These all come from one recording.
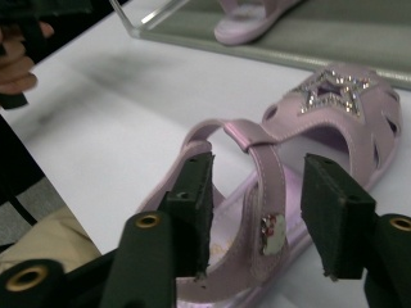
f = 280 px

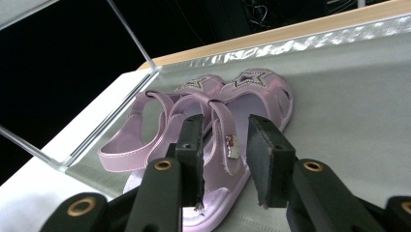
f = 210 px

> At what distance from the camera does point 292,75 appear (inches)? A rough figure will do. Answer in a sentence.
In this image, the depth of point 292,75 is roughly 9 inches.
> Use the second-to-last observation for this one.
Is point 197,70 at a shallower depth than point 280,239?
No
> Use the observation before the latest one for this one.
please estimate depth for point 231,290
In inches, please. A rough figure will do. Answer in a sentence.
Seen from the camera, point 231,290 lies at a depth of 5 inches.
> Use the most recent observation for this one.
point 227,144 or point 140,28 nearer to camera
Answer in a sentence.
Between point 227,144 and point 140,28, the one closer to the camera is point 227,144.
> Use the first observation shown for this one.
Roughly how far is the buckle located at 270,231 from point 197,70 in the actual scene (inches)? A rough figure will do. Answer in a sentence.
distance from the buckle located at 270,231 to point 197,70 is roughly 10 inches
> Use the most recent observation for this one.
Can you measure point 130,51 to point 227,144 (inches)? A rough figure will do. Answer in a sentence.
The actual distance between point 130,51 and point 227,144 is close to 48 inches.
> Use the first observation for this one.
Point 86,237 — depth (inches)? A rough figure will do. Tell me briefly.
Measured from the camera, point 86,237 is 13 inches away.
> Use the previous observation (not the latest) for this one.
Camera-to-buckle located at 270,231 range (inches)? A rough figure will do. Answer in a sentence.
The camera sees the buckle located at 270,231 at a depth of 4 inches.
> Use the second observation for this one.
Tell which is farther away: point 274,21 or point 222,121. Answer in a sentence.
Between point 274,21 and point 222,121, the object deeper in the scene is point 274,21.
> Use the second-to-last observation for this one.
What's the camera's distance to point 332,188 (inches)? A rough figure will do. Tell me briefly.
Along the camera's viewing axis, point 332,188 is 3 inches out.
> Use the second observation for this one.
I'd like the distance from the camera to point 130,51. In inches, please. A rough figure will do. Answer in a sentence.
The estimated depth of point 130,51 from the camera is 47 inches.
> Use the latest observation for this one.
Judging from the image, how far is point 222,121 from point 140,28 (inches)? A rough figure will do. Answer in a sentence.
A string stretched from point 222,121 to point 140,28 would measure 51 inches.
